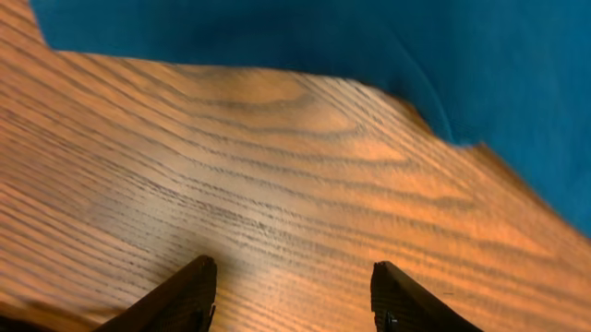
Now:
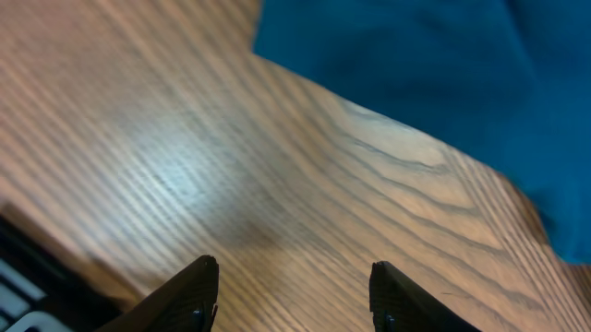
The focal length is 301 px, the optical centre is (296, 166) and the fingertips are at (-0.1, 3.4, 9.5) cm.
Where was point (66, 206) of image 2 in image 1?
out of view
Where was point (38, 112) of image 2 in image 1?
out of view
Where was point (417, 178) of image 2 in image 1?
[286, 117]
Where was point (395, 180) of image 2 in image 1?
[266, 127]
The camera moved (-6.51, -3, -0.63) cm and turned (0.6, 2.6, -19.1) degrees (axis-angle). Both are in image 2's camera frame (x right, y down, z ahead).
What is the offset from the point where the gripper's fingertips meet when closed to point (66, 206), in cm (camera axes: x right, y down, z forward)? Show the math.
In image 1: out of view, so can't triangulate
Depth by eye ≈ 16.3 cm
Right of the camera = (x − centre x) × depth ÷ focal length = (66 − 296) × 16.3 ÷ 301 = -12.5 cm
Down from the camera = (y − centre y) × depth ÷ focal length = (206 − 166) × 16.3 ÷ 301 = 2.2 cm
From the fingertips = (right, down, depth) − fingertips = (-12.5, 2.2, 16.3) − (-0.1, 3.4, 9.5) = (-12.4, -1.2, 6.8) cm
Between the fingers? no
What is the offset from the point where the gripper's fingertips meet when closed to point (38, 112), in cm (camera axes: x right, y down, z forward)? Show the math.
In image 1: out of view, so can't triangulate
Depth by eye ≈ 14.6 cm
Right of the camera ≈ -12.7 cm
Down from the camera ≈ -2.7 cm
From the fingertips = (right, down, depth) − fingertips = (-12.7, -2.7, 14.6) − (-0.1, 3.4, 9.5) = (-12.6, -6.1, 5.1) cm
Between the fingers? no
